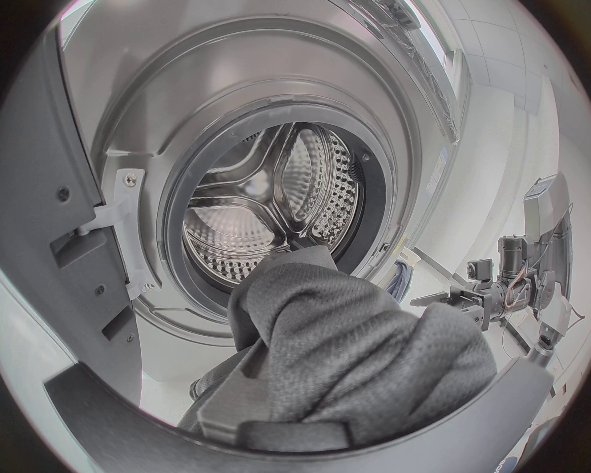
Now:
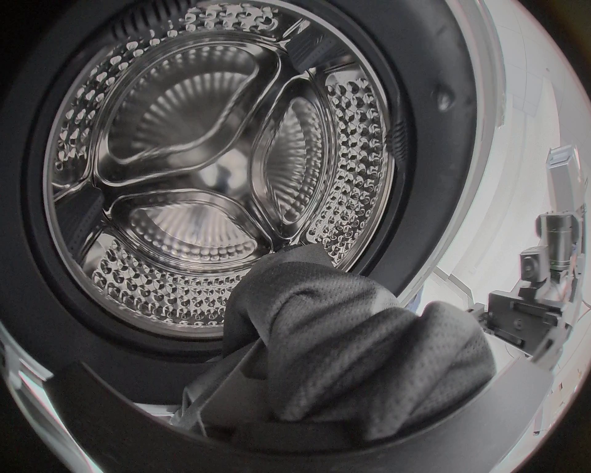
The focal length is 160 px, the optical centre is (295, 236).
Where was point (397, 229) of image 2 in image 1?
[362, 221]
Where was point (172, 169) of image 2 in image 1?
[217, 182]
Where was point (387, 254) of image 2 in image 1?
[357, 236]
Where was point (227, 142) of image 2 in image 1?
[257, 166]
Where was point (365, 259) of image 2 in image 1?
[345, 241]
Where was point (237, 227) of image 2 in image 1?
[261, 222]
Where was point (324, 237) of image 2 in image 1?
[325, 231]
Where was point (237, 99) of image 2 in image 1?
[264, 136]
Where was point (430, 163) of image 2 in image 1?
[371, 184]
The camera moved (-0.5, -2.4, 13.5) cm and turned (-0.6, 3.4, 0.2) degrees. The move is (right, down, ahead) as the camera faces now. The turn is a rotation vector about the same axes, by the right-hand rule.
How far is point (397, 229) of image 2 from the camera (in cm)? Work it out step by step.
Same point in image 1: (362, 221)
Lens distortion: too large to triangulate
Estimated depth ≈ 15.9 cm
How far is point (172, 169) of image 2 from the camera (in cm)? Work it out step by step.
Same point in image 1: (217, 182)
Lens distortion: too large to triangulate
Estimated depth ≈ 21.6 cm
